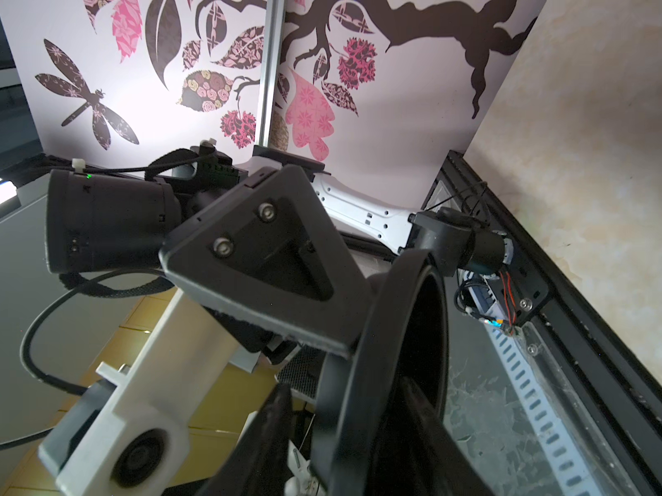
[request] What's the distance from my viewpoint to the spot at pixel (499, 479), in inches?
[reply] Around 13.7 inches
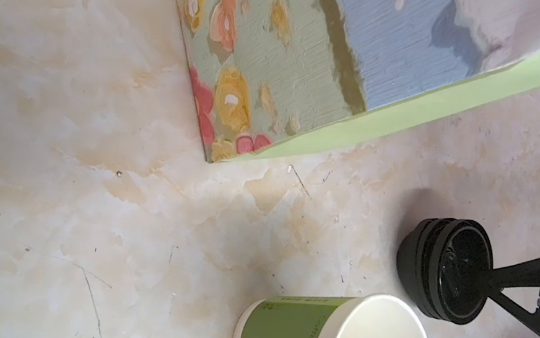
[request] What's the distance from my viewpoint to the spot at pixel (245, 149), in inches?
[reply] Around 10.5 inches
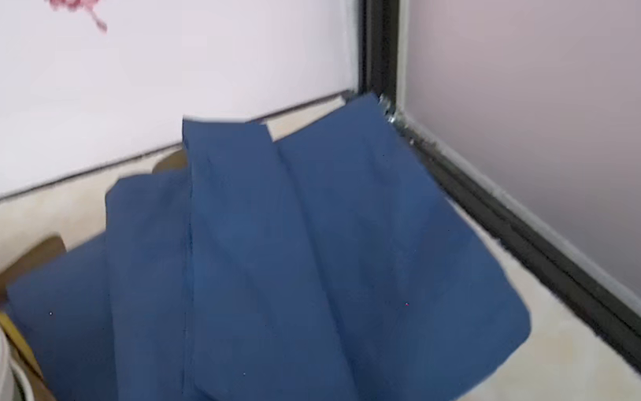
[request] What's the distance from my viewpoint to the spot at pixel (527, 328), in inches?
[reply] Around 10.4 inches
